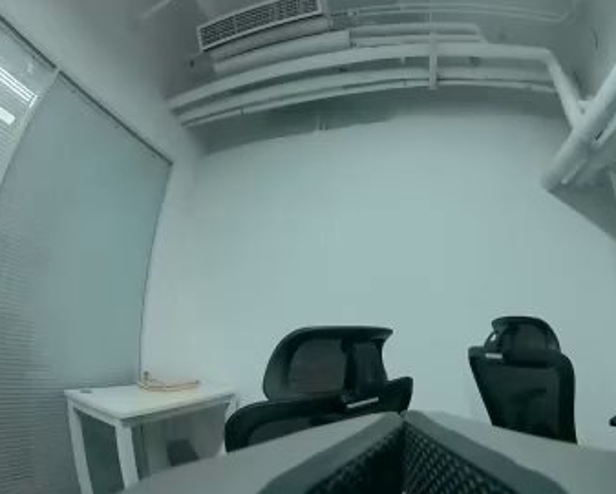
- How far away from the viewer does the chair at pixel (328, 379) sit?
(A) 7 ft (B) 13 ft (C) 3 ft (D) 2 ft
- (D) 2 ft
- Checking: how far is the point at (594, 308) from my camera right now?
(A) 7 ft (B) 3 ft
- (B) 3 ft
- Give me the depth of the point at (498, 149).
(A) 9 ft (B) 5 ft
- (B) 5 ft
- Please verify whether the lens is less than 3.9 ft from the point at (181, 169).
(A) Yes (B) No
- (B) No
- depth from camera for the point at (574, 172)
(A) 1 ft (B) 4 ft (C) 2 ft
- (B) 4 ft
